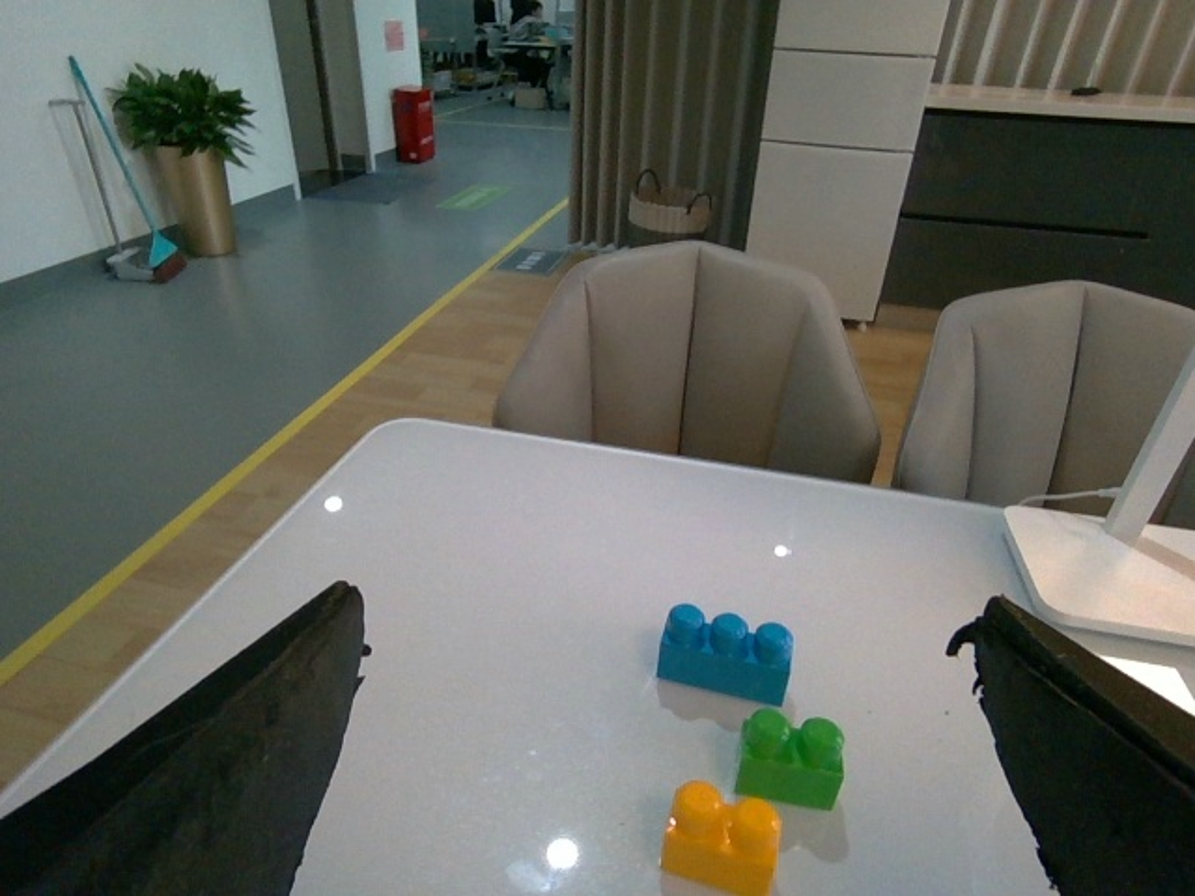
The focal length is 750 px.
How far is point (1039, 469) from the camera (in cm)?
90.1
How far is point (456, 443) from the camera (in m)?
0.882
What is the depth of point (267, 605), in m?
0.637
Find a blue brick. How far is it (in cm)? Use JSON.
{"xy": [723, 658], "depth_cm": 53.6}
